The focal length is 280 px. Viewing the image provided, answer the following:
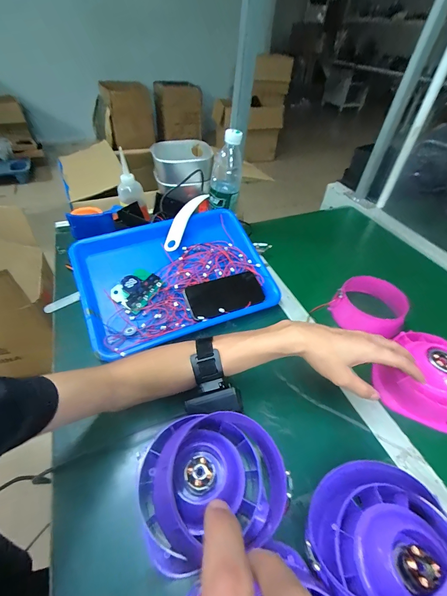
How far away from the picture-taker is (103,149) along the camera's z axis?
3.336 feet

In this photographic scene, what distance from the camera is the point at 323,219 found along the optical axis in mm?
886

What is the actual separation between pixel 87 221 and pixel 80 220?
0.013 m

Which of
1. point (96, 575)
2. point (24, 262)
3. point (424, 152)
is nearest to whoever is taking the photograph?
point (96, 575)

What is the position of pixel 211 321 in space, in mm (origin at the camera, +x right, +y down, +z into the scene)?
(-21, 40, 475)

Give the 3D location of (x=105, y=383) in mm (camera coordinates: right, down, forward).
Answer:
(-136, 98, 324)

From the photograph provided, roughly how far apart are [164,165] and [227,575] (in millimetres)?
674

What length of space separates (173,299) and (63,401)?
0.251 metres

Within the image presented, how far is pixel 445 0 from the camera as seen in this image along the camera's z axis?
0.552 metres

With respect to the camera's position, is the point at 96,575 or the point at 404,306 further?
the point at 404,306

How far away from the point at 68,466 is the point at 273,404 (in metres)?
0.270

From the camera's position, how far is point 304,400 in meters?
0.412

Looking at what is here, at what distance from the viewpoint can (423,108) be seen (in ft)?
2.174

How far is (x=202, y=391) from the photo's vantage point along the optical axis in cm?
35.7

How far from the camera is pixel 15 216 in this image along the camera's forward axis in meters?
1.103

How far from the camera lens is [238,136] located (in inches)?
21.29

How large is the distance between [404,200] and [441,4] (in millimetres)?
409

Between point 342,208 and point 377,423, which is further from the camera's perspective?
point 342,208

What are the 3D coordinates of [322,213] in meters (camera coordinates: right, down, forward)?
(0.309, -0.264, 0.880)

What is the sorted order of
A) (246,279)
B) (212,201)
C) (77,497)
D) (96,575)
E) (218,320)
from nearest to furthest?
1. (96,575)
2. (77,497)
3. (218,320)
4. (246,279)
5. (212,201)

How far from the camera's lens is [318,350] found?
1.108 ft

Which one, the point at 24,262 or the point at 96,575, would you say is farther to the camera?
the point at 24,262

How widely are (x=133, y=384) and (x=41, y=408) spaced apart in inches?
3.97
